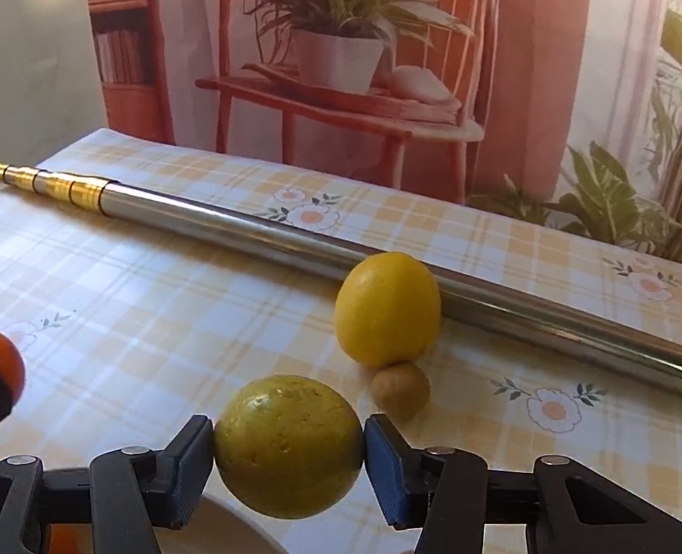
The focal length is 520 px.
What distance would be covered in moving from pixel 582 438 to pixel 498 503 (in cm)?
19.5

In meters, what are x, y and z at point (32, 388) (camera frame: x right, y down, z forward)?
(-0.174, 0.062, 0.255)

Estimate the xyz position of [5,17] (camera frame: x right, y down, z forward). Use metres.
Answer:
(-0.754, -0.620, 0.917)

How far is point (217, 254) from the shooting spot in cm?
35.7

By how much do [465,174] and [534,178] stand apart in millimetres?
98

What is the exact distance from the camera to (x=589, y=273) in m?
0.362

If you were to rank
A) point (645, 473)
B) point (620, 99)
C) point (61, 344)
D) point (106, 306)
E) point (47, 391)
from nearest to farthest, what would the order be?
1. point (645, 473)
2. point (47, 391)
3. point (61, 344)
4. point (106, 306)
5. point (620, 99)

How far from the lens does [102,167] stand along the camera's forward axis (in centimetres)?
47.6

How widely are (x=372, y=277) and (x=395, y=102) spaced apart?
49.9 centimetres

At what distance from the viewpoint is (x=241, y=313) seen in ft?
1.023

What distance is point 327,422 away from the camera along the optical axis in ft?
0.427

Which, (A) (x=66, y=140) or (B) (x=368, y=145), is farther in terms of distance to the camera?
(A) (x=66, y=140)

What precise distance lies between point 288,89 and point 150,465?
73.9 centimetres

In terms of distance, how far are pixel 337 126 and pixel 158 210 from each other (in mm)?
445

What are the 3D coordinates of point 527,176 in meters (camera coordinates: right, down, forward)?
(0.255, -0.137, 0.672)

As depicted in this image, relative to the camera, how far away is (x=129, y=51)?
2.727ft

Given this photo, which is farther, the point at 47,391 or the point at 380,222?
the point at 380,222

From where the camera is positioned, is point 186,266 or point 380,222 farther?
point 380,222

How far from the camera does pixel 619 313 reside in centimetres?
32.4

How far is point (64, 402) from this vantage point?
0.250 m

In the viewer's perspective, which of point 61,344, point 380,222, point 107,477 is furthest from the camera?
point 380,222

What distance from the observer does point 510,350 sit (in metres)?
0.293

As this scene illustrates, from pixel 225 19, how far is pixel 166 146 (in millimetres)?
327
